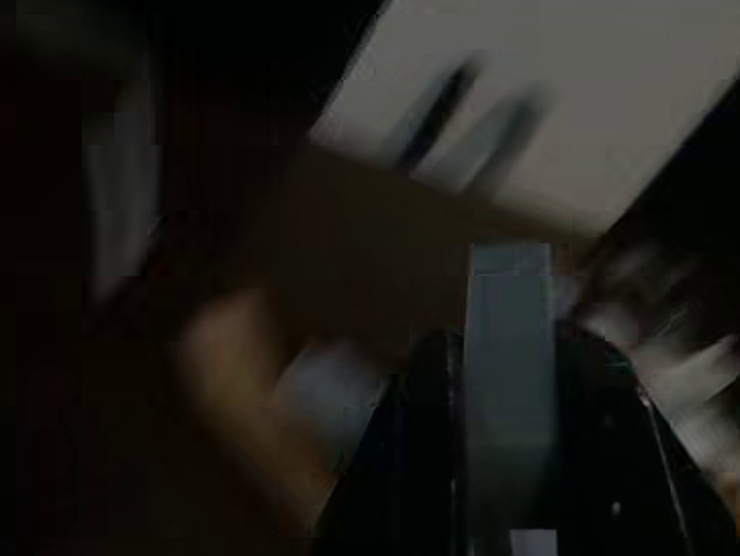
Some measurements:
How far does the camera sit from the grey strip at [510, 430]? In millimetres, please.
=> 86 millimeters.
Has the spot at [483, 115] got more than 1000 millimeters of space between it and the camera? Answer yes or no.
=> No.
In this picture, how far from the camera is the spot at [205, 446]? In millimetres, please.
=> 327 millimeters.
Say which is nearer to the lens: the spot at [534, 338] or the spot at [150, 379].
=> The spot at [534, 338].
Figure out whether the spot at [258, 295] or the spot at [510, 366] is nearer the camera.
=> The spot at [510, 366].
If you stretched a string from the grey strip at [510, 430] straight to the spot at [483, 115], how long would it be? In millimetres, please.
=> 812 millimeters.
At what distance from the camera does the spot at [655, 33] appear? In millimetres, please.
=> 827 millimeters.
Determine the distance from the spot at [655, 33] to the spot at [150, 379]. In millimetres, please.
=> 681 millimeters.
